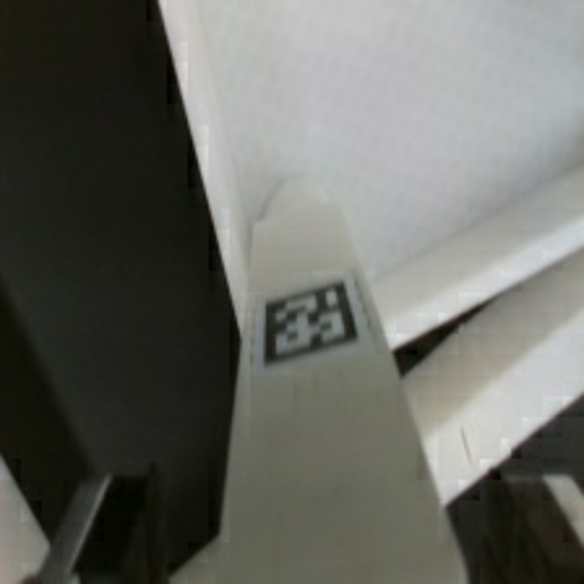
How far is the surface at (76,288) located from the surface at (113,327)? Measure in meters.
0.017 m
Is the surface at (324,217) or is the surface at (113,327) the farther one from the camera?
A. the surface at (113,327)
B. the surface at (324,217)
A
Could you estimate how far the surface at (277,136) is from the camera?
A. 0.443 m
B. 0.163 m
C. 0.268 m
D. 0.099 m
B
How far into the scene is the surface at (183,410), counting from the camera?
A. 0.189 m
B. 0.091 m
A
